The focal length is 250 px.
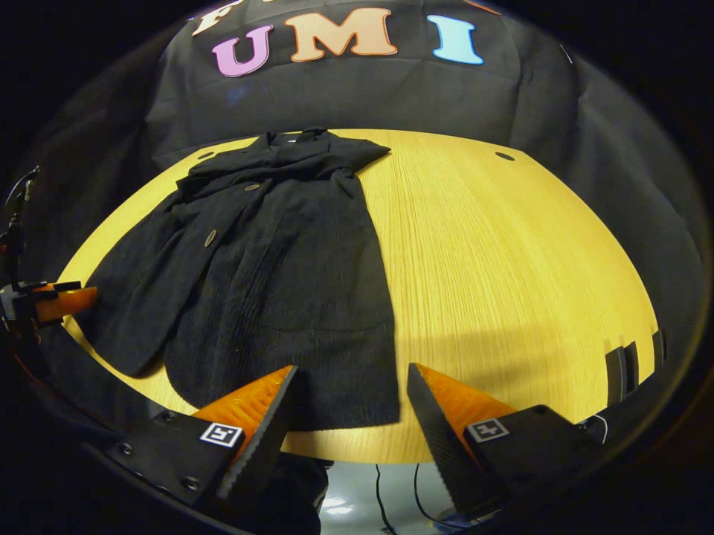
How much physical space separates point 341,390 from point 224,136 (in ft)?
3.703

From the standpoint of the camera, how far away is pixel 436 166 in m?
0.391

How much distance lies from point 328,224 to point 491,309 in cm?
18.2

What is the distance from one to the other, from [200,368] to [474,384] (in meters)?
0.201

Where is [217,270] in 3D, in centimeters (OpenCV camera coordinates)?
(-13.0, 0.0, 20.3)

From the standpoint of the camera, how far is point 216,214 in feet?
0.870

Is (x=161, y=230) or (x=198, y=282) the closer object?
(x=198, y=282)

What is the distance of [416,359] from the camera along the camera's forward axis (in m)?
0.154

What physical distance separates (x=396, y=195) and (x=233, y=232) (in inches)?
8.23

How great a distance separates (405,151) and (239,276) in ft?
1.397

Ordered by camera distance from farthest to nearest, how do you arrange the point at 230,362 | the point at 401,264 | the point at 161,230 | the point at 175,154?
1. the point at 175,154
2. the point at 161,230
3. the point at 401,264
4. the point at 230,362

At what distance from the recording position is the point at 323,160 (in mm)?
332

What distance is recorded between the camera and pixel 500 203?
31.1 centimetres

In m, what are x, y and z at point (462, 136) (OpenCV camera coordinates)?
(0.354, -0.511, 0.665)

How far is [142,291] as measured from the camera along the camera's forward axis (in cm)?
18.2

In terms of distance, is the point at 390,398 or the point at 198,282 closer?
the point at 390,398

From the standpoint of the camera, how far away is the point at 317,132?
44.0 cm

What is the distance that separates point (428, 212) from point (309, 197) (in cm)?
14.9

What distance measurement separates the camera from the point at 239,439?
0.060m

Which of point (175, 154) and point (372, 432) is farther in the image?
point (175, 154)

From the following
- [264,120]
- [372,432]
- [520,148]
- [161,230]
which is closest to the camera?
[372,432]

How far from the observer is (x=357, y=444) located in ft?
0.366

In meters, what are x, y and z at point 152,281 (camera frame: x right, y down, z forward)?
(-0.219, 0.010, 0.196)
